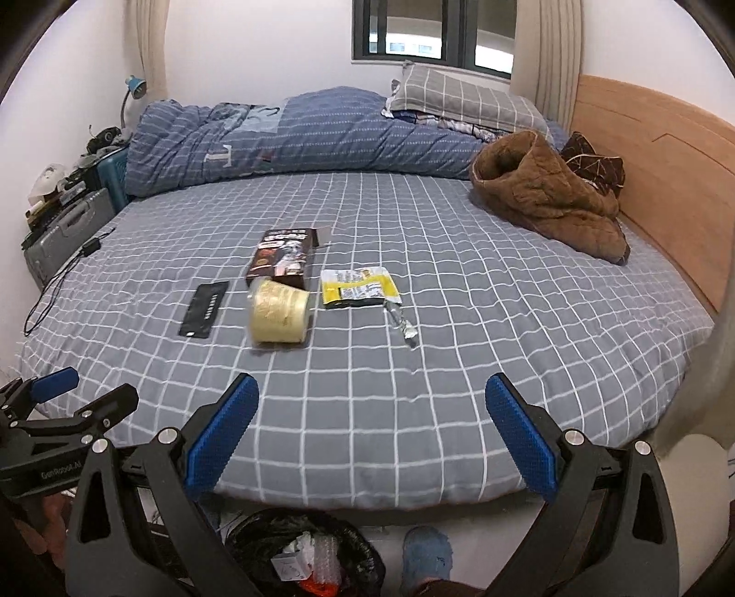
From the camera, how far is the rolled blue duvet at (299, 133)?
32.2 inches
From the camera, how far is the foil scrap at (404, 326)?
14.8 inches
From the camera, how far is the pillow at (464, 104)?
32.4 inches
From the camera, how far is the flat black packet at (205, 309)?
15.6 inches
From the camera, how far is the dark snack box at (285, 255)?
16.7 inches
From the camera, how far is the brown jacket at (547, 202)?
22.6 inches
